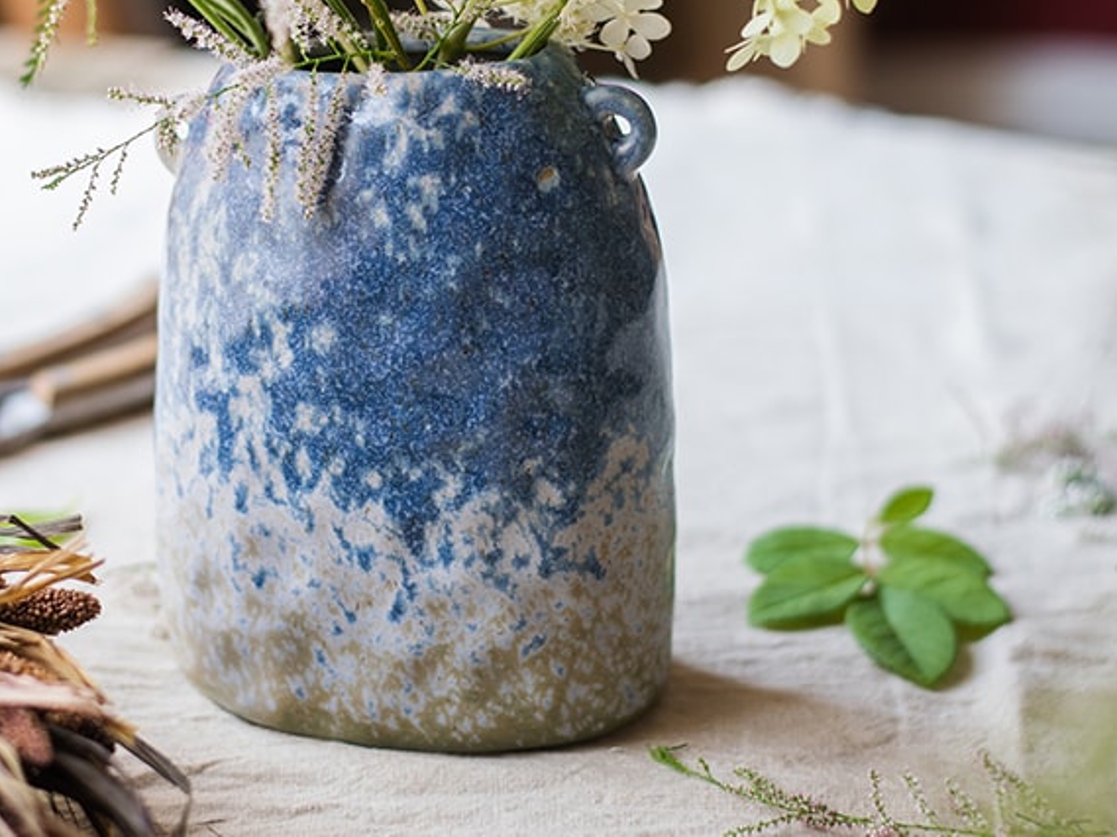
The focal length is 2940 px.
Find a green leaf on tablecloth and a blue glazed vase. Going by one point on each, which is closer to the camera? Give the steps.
Green leaf on tablecloth: at (880, 588), depth ≈ 100.0 cm
Blue glazed vase: at (415, 409), depth ≈ 85.7 cm
Compare the depths: 85.7 < 100.0
Closer: blue glazed vase
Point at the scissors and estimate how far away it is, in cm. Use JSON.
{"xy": [34, 391], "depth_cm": 116.5}
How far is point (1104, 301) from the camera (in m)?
1.298
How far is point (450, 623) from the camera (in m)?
0.868
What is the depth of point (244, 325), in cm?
87.2
